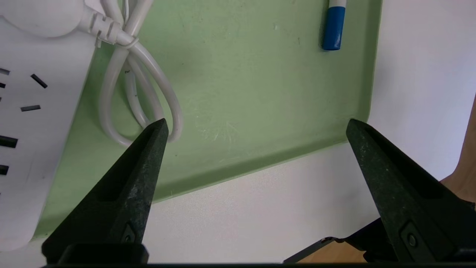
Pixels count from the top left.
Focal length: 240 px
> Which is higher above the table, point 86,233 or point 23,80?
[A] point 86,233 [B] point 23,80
A
